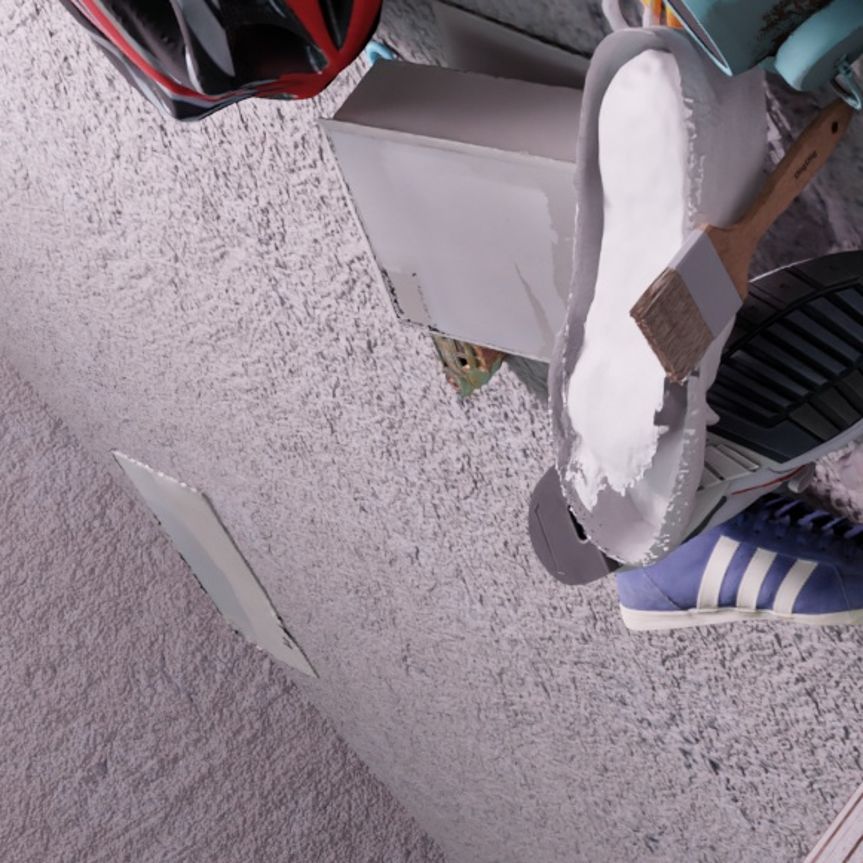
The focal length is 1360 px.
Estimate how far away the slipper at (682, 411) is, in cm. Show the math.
Edge pixels: (689, 38), (614, 558)
Physical size parallel to the image plane ≈ 23.4 cm
Size in pixels = √((689 − 614)² + (558 − 38)²) = 525 px
Depth = focal length × physical size / size in pixels = 1360 × 23.4 / 525 = 60.6 cm
